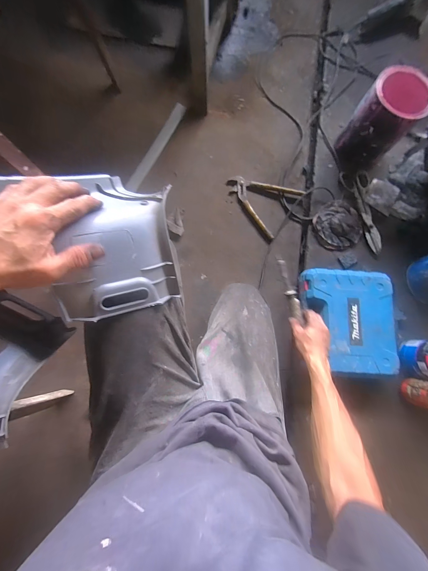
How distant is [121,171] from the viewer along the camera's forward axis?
0.871m

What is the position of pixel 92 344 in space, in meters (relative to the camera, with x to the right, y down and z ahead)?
(-0.174, 0.084, 0.343)

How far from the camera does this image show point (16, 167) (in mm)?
480

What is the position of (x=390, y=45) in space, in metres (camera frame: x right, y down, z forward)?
(0.616, -0.837, 0.837)

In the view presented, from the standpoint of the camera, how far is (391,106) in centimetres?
61.9

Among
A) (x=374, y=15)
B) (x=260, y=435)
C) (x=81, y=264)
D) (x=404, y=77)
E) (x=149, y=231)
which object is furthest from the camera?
(x=374, y=15)

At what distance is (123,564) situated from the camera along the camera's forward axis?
0.183 meters

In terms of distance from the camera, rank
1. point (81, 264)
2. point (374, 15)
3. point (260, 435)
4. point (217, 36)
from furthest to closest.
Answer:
1. point (374, 15)
2. point (217, 36)
3. point (260, 435)
4. point (81, 264)

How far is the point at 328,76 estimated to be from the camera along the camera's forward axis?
858mm

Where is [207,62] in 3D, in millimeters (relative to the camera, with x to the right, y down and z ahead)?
(-19, -660, 710)

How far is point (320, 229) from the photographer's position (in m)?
0.738

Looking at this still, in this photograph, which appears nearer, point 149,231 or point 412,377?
point 149,231

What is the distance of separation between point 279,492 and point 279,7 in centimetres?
148.4

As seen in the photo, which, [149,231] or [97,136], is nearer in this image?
[149,231]

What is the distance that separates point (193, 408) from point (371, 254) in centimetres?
68.6

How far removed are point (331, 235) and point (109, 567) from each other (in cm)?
79.8

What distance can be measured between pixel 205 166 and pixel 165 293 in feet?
1.977

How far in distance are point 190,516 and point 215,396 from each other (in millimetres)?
200

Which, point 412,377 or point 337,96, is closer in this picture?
point 412,377

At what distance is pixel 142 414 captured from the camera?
1.102 feet

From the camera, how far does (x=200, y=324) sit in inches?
27.00

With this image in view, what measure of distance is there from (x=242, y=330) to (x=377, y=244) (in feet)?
1.754

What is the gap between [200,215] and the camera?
2.489ft
